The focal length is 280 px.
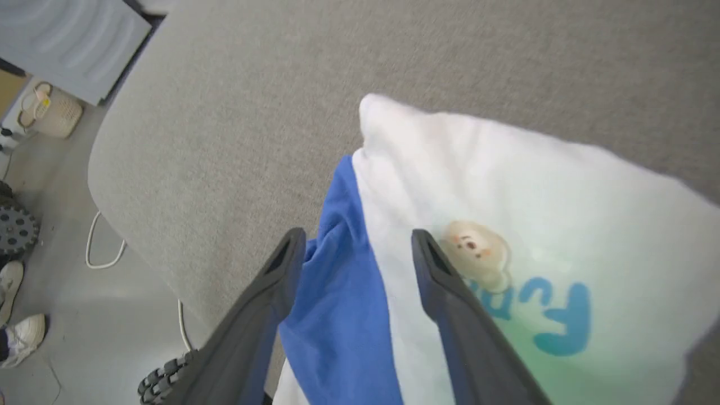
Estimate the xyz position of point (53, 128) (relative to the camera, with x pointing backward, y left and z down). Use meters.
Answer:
(-1.268, 1.476, -0.344)

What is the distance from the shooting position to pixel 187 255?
253 millimetres

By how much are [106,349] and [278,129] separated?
43.05 inches

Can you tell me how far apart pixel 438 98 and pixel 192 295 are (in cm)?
25.8

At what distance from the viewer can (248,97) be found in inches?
9.87

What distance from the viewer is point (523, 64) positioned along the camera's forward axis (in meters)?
0.164

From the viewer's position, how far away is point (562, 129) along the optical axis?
0.145 metres

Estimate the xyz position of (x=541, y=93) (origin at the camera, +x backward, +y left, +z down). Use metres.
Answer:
(-0.155, -0.105, -0.061)

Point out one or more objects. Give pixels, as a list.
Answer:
- garment [505,186]

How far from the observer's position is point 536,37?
0.168 meters

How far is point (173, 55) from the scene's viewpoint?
346mm

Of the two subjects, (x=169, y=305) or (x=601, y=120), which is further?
(x=169, y=305)

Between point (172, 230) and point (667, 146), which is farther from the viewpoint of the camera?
point (172, 230)

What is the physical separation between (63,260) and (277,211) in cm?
148.6

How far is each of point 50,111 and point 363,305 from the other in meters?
1.837

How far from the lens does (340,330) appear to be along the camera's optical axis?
149mm

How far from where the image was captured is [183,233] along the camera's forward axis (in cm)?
25.9
